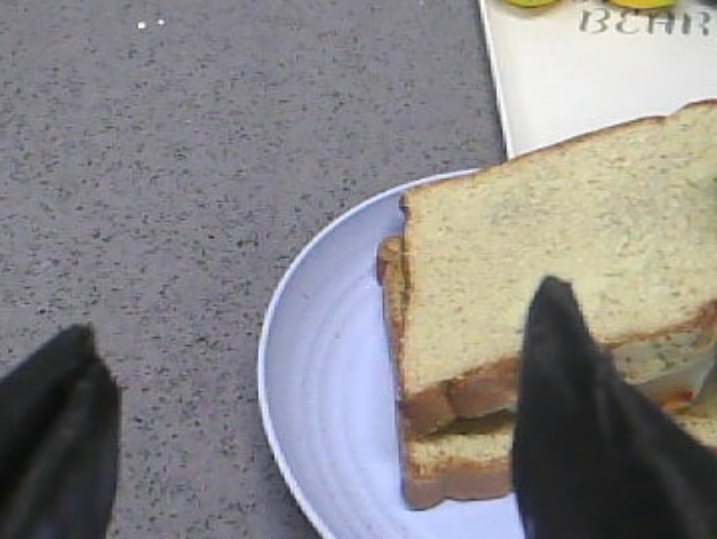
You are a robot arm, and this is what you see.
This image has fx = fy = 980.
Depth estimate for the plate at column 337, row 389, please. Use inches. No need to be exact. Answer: about 15 inches
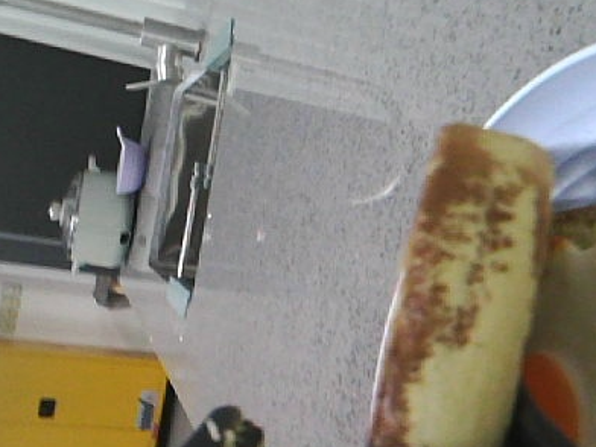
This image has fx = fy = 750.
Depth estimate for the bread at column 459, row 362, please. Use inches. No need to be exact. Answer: about 4 inches
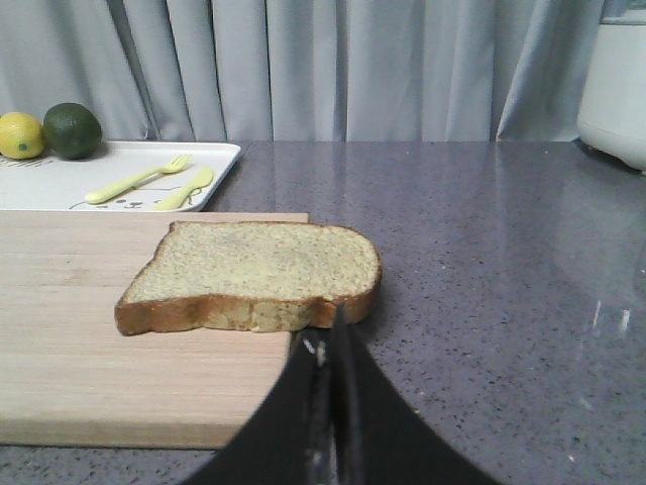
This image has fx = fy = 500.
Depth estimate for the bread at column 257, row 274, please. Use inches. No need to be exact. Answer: about 12 inches
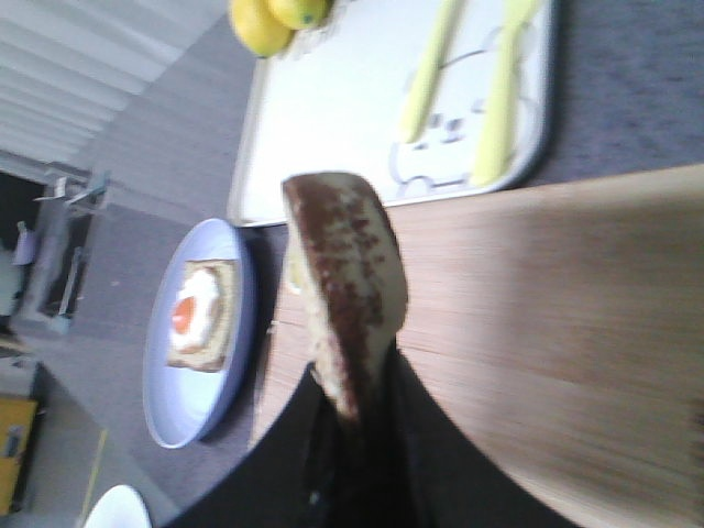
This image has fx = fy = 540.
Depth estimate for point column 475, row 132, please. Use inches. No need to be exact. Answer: about 13 inches
